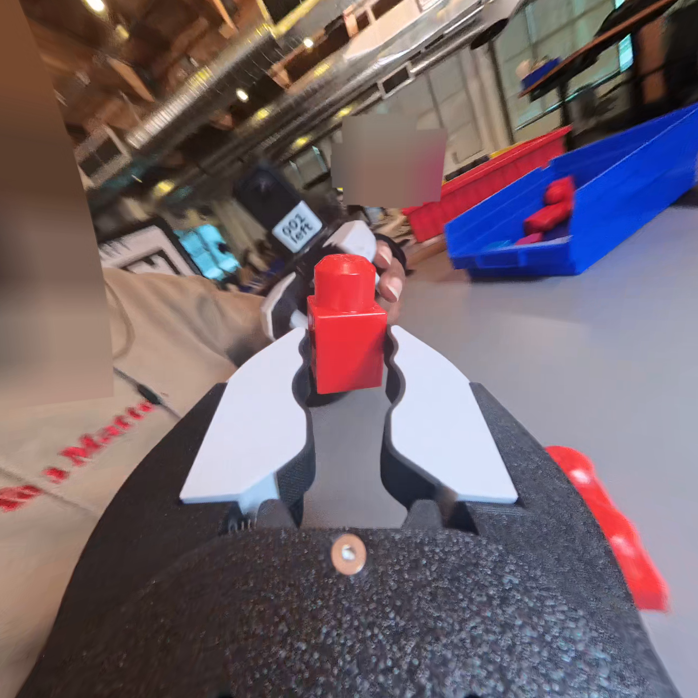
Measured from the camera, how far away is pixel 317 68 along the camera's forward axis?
4520 millimetres

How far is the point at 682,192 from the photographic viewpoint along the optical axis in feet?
1.33

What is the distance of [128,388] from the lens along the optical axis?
0.27 meters

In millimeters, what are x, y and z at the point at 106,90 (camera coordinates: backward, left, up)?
(-3081, 2549, 2717)

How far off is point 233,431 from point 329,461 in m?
0.23

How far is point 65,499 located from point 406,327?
420 mm

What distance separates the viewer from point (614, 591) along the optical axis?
0.05m

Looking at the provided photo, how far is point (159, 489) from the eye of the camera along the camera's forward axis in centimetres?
6.3

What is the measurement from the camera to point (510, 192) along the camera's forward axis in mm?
534

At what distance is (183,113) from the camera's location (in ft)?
10.41

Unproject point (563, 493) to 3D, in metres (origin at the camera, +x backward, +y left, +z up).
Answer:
(-0.063, -0.046, -0.031)

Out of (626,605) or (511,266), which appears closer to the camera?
(626,605)

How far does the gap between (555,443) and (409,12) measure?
638.5 cm

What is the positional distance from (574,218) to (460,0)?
6.80 meters

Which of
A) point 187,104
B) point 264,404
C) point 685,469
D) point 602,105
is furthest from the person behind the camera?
point 602,105

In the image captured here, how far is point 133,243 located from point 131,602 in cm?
86.2

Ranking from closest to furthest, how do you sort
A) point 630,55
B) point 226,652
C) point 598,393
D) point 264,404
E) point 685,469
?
point 226,652 < point 264,404 < point 685,469 < point 598,393 < point 630,55

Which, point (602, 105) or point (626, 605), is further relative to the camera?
point (602, 105)

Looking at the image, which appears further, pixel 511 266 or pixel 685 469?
pixel 511 266

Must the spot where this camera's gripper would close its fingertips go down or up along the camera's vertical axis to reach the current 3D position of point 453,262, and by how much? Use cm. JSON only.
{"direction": "up", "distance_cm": 14.1}

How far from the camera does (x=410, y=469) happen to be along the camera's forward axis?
0.222 feet

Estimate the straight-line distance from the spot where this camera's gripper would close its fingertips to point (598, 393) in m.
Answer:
0.20

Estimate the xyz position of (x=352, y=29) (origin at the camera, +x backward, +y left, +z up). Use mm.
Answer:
(-4179, -54, 4563)

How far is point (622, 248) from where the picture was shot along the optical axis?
373 mm

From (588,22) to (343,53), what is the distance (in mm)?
3534

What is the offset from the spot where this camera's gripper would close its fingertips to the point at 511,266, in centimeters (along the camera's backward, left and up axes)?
(-27.5, -23.3, 11.0)

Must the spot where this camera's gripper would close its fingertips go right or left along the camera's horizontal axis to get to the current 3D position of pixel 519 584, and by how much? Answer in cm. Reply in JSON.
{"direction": "right", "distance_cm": 2.7}
